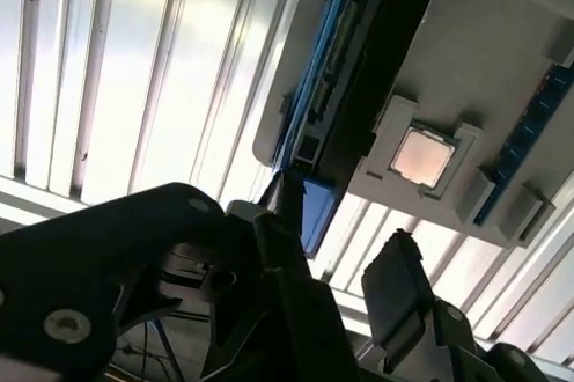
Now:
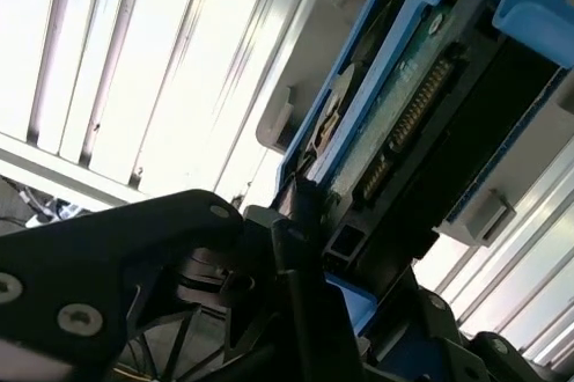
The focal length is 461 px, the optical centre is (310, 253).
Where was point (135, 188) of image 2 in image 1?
hidden
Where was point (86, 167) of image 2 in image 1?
[78, 200]
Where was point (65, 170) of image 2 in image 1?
[57, 205]
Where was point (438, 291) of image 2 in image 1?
[469, 299]
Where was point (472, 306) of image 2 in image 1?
[511, 313]
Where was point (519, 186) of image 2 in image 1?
[555, 177]
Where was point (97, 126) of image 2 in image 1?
[85, 156]
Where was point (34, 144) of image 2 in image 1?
[22, 180]
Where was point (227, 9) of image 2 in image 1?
[206, 16]
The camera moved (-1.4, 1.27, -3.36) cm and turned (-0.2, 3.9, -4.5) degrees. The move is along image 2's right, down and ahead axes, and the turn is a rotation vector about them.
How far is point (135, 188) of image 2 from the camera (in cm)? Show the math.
In image 1: hidden, so can't triangulate
Depth ~ 37.5 cm
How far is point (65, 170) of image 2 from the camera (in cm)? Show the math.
In image 1: (57, 205)
Lens distortion: small
With the camera's turn undone = (57, 205) rotated by (0.2, -3.9, 4.5) degrees = (19, 180)
Shift in x = 19 - 65 = -46 px
Pixels from centre = 19 - 310 = -291 px
Depth = (focal length * move right - pixels from centre * move ahead) / shift = (461 * (-1.4) - (-291) * (-3.36)) / (-46) = (-645.4 - 977.76) / (-46) = -1623.16 / (-46) = 35.3 cm
